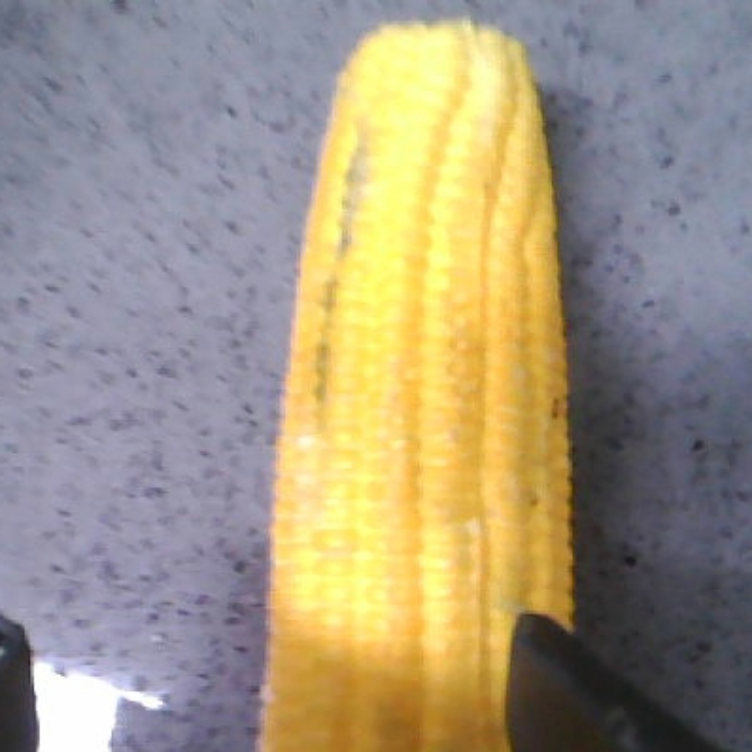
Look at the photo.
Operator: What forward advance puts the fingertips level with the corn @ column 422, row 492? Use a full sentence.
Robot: Looking down the gripper's axis, the fingertips are behind the corn @ column 422, row 492 by 0.03 meters.
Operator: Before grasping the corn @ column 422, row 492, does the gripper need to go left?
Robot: no
